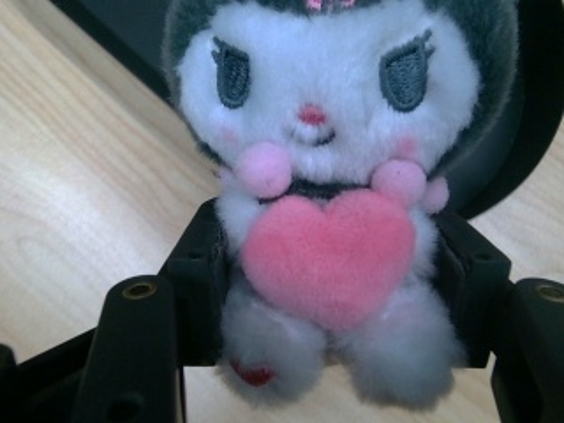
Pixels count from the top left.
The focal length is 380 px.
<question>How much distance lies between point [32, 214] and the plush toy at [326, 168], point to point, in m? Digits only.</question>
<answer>0.165</answer>
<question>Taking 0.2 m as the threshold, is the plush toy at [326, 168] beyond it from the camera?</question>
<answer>no</answer>
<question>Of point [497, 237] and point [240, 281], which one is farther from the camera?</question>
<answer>point [497, 237]</answer>
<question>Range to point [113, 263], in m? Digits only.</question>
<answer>0.180</answer>
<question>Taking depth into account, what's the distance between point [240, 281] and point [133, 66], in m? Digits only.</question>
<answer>0.144</answer>
